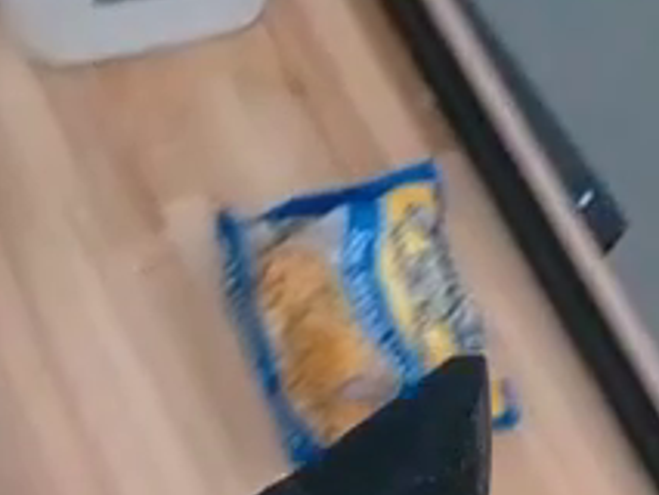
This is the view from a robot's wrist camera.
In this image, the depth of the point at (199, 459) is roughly 476 millimetres.
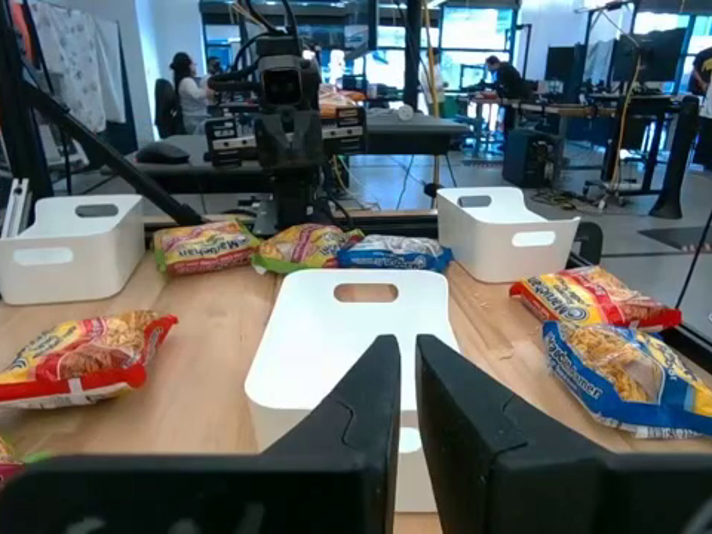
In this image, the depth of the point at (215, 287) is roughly 584 millimetres.
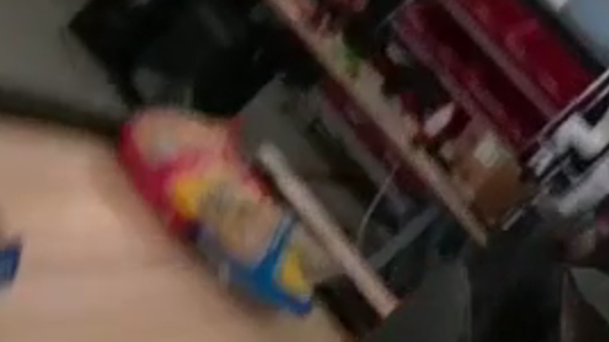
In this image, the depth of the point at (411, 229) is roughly 3479 millimetres.
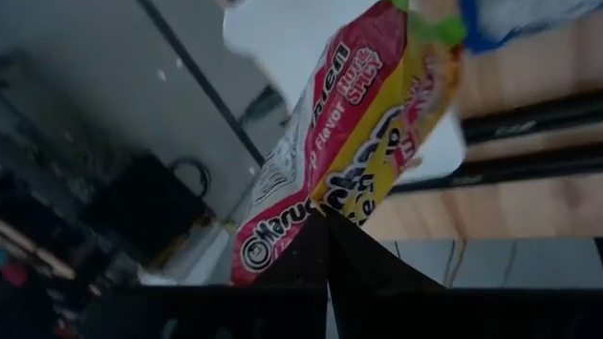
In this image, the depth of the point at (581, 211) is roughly 320 millimetres.
